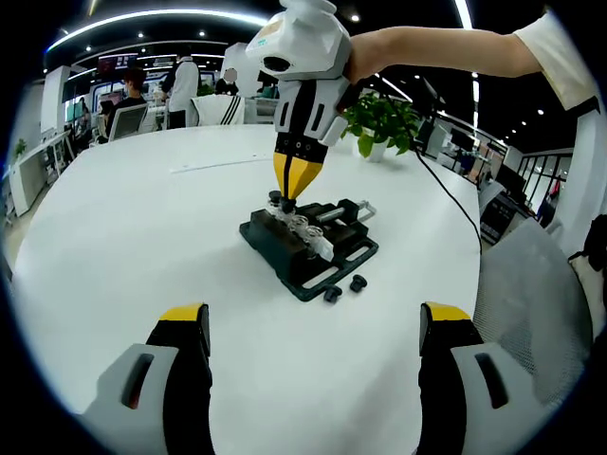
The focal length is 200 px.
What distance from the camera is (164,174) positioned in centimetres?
35.8

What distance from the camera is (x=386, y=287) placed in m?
0.227

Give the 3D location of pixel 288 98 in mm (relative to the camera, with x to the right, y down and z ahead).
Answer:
(-22, -127, 179)

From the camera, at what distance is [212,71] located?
4014mm

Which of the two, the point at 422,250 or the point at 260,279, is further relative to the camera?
the point at 422,250

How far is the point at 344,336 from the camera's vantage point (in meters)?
0.164

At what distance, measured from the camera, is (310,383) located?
0.397 feet

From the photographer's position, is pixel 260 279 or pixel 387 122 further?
pixel 387 122

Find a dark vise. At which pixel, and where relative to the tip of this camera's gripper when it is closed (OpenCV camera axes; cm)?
[285, 254], offset (-2.8, -2.6, 7.7)

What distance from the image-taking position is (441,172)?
1.118 meters

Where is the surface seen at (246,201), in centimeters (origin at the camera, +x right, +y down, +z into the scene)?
(-11.0, -3.4, 33.2)

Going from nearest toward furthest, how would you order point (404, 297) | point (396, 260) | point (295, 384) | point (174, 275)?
point (295, 384) < point (174, 275) < point (404, 297) < point (396, 260)

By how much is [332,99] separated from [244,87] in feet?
16.857

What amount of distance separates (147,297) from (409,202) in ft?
1.879

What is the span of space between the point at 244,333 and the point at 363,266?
16.9 centimetres

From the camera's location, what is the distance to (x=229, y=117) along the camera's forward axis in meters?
0.924

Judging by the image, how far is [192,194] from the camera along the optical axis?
0.314 m

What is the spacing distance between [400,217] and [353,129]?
46.5 centimetres
